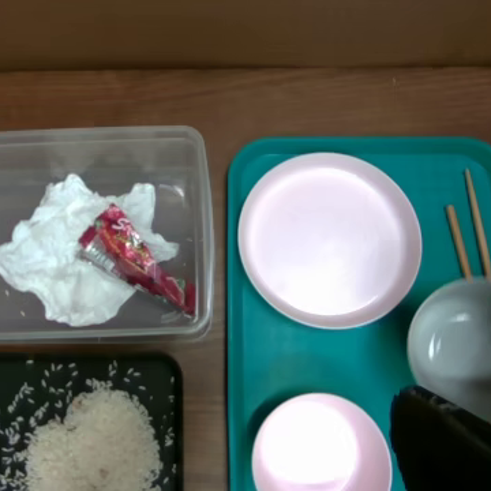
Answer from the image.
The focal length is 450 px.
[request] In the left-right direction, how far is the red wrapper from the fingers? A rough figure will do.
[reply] left 0.06 m
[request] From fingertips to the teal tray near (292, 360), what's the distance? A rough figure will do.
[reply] 0.38 m
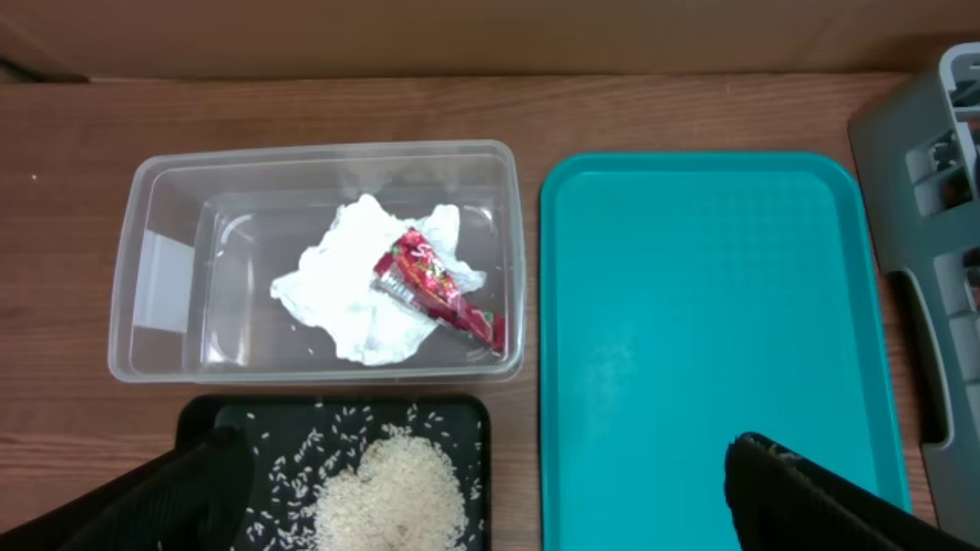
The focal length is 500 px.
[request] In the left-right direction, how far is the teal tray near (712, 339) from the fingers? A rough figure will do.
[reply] right 0.20 m
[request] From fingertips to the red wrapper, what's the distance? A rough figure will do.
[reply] 0.34 m
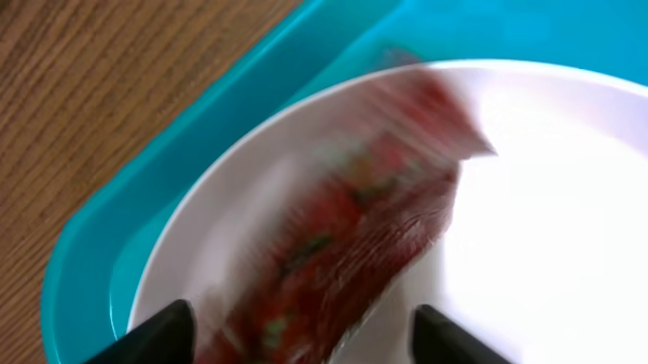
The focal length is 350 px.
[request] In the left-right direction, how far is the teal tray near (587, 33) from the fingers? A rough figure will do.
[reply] right 0.08 m
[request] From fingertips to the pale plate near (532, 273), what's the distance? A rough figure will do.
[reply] 0.07 m
